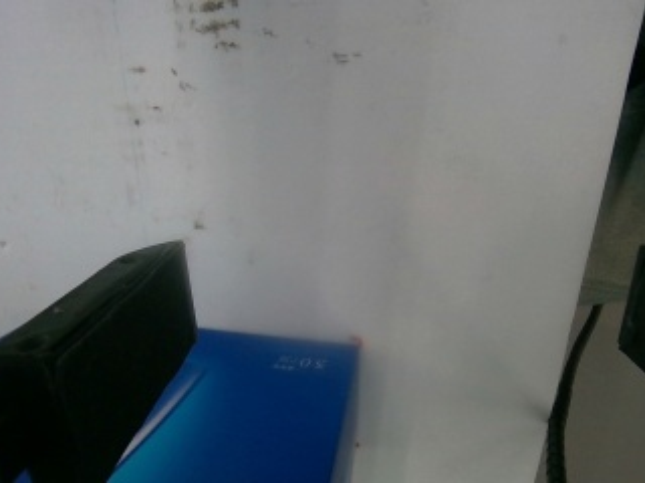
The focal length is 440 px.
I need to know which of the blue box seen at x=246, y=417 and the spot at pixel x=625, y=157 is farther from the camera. the spot at pixel x=625, y=157
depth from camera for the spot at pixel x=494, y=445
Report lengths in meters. about 0.32 meters
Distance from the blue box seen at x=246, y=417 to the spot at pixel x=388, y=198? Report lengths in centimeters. about 15 centimeters
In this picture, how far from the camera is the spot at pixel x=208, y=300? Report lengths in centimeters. about 32 centimeters
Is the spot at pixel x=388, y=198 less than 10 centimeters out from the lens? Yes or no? no
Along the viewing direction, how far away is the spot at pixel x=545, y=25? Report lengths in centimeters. about 23 centimeters
